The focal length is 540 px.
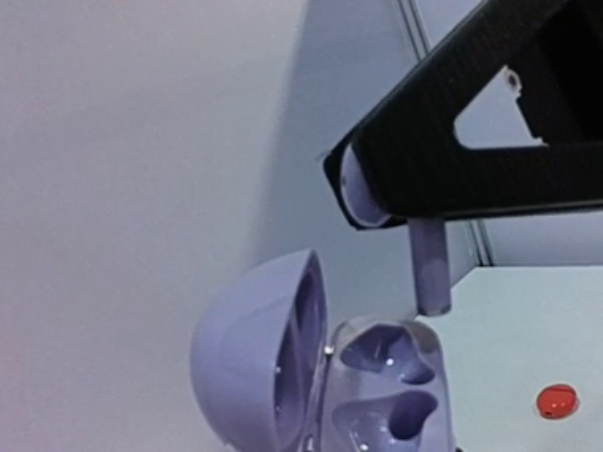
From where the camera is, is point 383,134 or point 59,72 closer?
point 383,134

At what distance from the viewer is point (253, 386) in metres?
0.07

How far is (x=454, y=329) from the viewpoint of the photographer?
867 millimetres

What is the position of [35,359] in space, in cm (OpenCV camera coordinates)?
(-32.3, 16.1, 59.0)

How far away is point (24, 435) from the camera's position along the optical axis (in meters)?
0.57

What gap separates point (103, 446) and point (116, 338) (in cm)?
14.3

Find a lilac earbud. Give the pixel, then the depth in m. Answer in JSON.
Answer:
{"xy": [430, 268], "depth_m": 0.087}

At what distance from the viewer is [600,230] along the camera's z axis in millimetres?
879

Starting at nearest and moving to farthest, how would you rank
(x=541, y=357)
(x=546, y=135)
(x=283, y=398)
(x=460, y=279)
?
(x=283, y=398), (x=546, y=135), (x=541, y=357), (x=460, y=279)

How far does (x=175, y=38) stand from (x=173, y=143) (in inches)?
5.90

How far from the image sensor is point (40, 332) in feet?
1.96

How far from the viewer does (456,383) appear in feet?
2.34

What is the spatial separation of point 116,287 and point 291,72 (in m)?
0.43

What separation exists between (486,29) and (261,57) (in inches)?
30.13

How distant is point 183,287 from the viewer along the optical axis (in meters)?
0.72

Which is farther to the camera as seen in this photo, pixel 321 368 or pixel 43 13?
pixel 43 13

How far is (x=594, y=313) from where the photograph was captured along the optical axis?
72.8 cm

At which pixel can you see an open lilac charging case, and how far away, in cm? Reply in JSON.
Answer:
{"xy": [378, 446], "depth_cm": 7.3}

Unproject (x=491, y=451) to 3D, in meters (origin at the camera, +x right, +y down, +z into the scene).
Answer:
(0.208, 0.260, 0.551)
